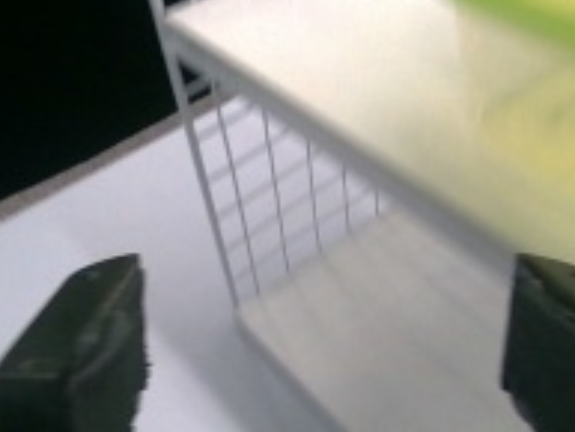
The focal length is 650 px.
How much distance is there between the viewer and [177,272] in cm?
43.3

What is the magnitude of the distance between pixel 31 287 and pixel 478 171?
0.351m

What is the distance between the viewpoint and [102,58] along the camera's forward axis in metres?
1.221

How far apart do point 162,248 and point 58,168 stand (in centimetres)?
92.7

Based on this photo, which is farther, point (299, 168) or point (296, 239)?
point (299, 168)

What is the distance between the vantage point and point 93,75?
1.228m

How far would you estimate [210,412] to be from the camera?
0.355 metres

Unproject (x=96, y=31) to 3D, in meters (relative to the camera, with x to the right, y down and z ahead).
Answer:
(-0.345, -0.332, 1.185)

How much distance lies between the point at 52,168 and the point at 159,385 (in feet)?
3.314

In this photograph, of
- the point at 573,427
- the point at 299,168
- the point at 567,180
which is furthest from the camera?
the point at 299,168

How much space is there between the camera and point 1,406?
6.7 centimetres

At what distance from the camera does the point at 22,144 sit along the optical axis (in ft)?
3.979

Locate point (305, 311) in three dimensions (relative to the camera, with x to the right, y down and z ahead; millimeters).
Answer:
(10, 57, 380)

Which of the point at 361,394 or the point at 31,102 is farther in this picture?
the point at 31,102

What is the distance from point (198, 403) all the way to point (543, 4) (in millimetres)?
286

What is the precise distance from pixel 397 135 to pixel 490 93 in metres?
0.028

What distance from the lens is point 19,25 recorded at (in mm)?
1093

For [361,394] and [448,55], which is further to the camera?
[361,394]

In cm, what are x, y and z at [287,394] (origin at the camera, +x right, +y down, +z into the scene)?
(0.0, 10.1, 35.9)

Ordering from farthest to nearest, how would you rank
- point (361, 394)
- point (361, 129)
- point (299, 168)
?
1. point (299, 168)
2. point (361, 394)
3. point (361, 129)

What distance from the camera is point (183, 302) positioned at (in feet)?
1.360

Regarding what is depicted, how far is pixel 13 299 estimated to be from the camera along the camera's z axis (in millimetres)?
432

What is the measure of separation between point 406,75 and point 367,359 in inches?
7.32
